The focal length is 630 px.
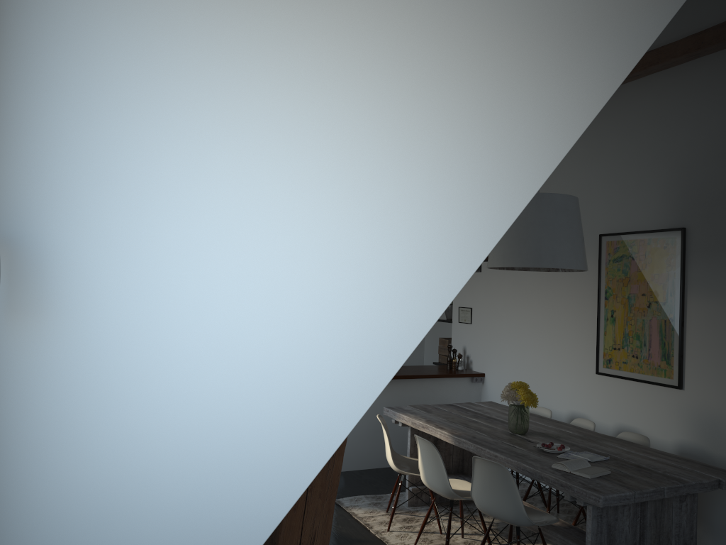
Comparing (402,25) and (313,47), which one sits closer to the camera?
(313,47)

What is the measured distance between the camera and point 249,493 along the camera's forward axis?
3.65ft

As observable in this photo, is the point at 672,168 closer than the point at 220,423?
No

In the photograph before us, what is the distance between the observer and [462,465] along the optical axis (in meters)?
5.35

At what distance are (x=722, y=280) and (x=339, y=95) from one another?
13.3 feet

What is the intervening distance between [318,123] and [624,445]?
12.6 ft

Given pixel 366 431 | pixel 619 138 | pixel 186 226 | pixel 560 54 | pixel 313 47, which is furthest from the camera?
pixel 366 431

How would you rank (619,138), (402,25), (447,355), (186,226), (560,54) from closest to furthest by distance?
(186,226) → (402,25) → (560,54) → (619,138) → (447,355)

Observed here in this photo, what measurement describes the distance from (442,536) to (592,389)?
6.06 ft

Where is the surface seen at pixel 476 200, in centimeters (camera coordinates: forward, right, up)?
(132, 24, 15)

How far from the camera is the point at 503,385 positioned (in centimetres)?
643

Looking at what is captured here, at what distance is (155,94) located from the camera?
1.05 m

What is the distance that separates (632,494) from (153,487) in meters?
2.88

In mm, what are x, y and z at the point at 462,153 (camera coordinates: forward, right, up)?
(1312, 208, 248)

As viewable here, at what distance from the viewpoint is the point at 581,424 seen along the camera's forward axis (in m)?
5.01

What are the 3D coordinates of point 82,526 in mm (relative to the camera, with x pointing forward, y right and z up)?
(997, -445, -403)

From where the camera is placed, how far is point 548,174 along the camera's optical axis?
4.62 ft

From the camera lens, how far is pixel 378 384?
1.22 meters

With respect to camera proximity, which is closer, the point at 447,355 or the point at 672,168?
the point at 672,168

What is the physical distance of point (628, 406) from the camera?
16.4 feet

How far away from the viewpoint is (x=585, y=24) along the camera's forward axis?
1.46m

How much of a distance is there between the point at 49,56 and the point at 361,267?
630 millimetres

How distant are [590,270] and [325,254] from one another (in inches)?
186
